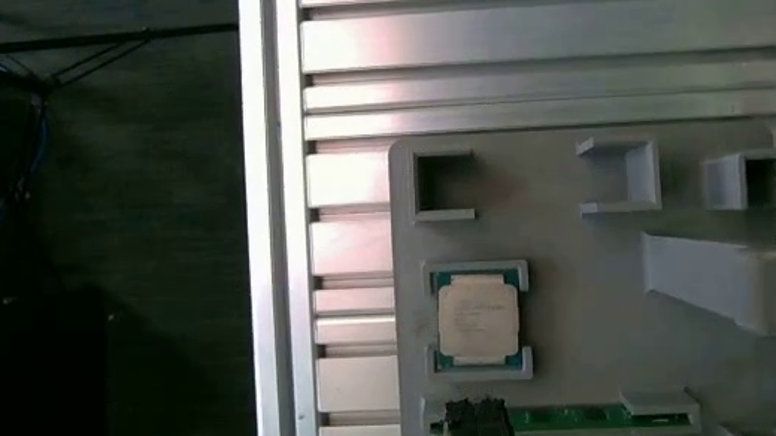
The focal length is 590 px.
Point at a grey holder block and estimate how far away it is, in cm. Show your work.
Pixel: (775, 291)
Edge pixels: (736, 323), (743, 243)
Size in pixels = sqrt((743 - 736)^2 + (323 - 243)^2) = 80 px
Physical size ≈ 2.8 cm
Depth = focal length * physical size / size in pixels = 590 * 2.8 / 80 = 20.6 cm
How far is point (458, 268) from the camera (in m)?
0.33
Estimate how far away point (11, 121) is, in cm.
118.9
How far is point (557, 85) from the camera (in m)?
0.34
